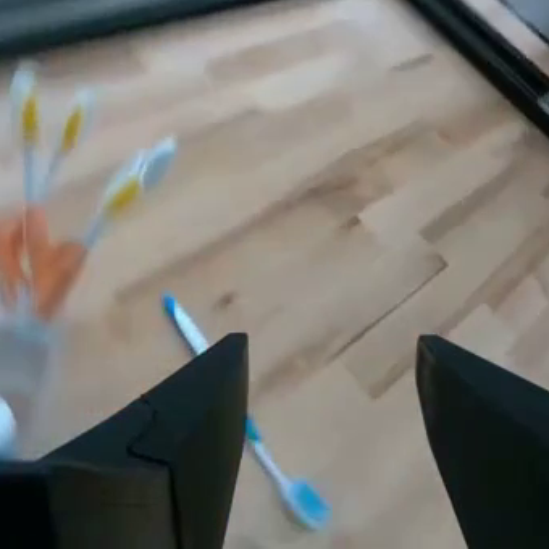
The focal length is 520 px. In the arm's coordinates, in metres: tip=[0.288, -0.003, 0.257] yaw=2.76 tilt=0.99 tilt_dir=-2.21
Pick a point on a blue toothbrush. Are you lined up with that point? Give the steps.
Blue toothbrush: at (307, 506)
Going straight down, the gripper lands at: (148, 519)
Gap right in the image ≈ 0.099 m
Gap up in the image ≈ 0.013 m
Image right, in the arm's axes = (cos(yaw), sin(yaw)) = (cos(2.76), sin(2.76)) = (-0.928, 0.372)
Image up, in the arm's axes = (-sin(yaw), cos(yaw)) = (-0.372, -0.928)
Move = gap right × image right + gap up × image up = 0.099 × (-0.928, 0.372) + 0.013 × (-0.372, -0.928) = (-0.097, 0.025) m
New position = tip + move = (0.288, -0.003) + (-0.097, 0.025) = (0.191, 0.022) m
Length of the move = √((-0.097)² + 0.025²) = 0.100 m
Lined up (within 0.02 m)? 0.100 ≥ 0.02, so no
